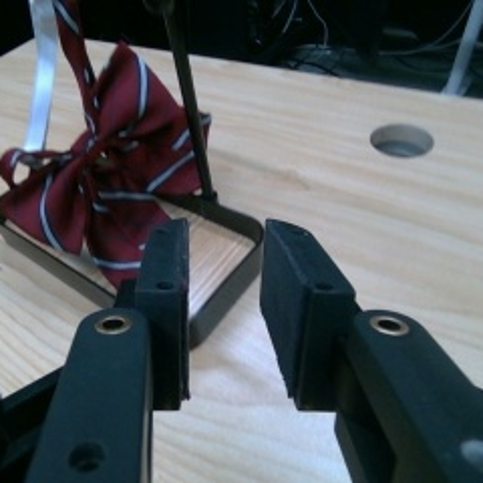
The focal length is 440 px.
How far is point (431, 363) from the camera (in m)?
0.061
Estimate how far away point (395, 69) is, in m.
1.676
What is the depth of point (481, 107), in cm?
38.2
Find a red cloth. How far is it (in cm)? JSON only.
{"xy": [83, 200], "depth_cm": 27.0}
